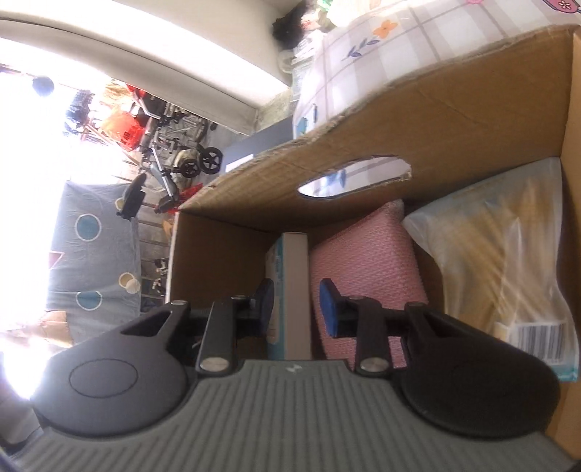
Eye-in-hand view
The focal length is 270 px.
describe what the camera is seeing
A black gripper is in front of an open cardboard box holding a pink textured item, a clear plastic packet and a slim pale box-like item, with polka-dot fabric and some clutter behind.
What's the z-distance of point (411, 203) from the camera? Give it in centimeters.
19 centimeters
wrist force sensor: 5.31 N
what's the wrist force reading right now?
The wrist force sensor reads 5.31 N.
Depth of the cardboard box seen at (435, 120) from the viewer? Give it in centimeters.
11 centimeters
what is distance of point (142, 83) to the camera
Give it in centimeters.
108 centimeters
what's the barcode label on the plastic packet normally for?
It's scanned to identify the product.
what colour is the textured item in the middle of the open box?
dusty pink
